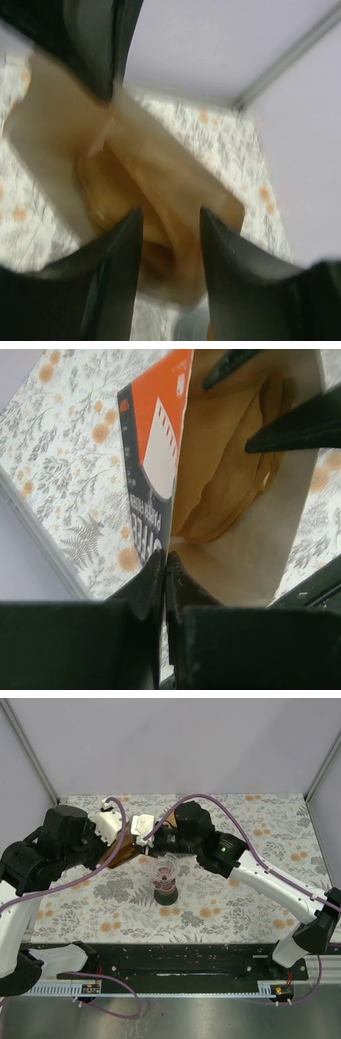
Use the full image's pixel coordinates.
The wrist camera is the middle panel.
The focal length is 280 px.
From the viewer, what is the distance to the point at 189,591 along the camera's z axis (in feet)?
0.293

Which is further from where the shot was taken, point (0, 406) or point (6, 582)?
point (0, 406)

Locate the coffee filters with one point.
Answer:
(230, 484)

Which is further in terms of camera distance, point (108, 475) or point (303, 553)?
point (108, 475)

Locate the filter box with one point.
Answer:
[152, 462]

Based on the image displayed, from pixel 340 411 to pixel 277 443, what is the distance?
2.4 cm

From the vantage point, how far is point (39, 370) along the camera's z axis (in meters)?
0.616

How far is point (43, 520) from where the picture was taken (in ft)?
2.053

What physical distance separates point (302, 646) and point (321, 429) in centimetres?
8.3

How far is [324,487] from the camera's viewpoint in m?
0.438

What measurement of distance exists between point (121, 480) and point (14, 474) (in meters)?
0.288

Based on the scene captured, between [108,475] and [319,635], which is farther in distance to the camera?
[108,475]

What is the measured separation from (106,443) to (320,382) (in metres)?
0.496

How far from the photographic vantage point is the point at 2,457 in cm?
66.0

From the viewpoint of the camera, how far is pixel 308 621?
0.106ft

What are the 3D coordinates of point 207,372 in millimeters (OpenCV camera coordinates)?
(16, -62, 116)

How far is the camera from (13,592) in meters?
0.551

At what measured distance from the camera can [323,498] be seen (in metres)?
0.438

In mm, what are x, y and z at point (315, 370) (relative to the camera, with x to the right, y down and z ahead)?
(63, -65, 121)
